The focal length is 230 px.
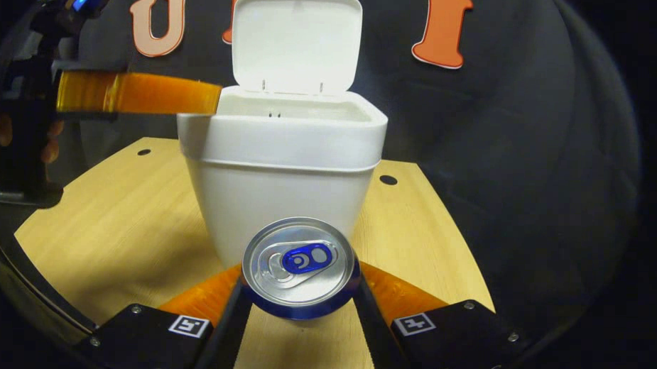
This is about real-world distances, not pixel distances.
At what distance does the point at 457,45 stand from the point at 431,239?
45.8 cm

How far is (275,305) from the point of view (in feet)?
0.34

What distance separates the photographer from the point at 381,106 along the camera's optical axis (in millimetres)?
483

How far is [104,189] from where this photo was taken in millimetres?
292

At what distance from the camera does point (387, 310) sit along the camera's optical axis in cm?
9.1

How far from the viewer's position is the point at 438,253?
12.82 inches

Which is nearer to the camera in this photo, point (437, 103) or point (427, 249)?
point (427, 249)

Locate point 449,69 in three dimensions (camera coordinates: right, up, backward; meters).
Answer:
(0.288, 0.282, -0.399)

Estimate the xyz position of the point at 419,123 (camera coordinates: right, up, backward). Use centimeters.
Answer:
(22.8, 16.5, -50.9)

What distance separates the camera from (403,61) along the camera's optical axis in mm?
398

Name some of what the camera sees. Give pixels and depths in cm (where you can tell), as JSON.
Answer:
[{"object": "worktop", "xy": [126, 234], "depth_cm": 24.3}, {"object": "can", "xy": [300, 266]}]

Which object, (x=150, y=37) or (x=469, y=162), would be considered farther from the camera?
(x=469, y=162)

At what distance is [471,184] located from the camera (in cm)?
65.3

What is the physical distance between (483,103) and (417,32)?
0.878ft

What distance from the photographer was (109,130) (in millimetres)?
366

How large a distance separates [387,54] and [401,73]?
5.7 cm

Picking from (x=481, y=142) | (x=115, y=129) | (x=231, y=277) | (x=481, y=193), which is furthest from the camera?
(x=481, y=193)

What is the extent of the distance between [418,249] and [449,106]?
0.39 metres
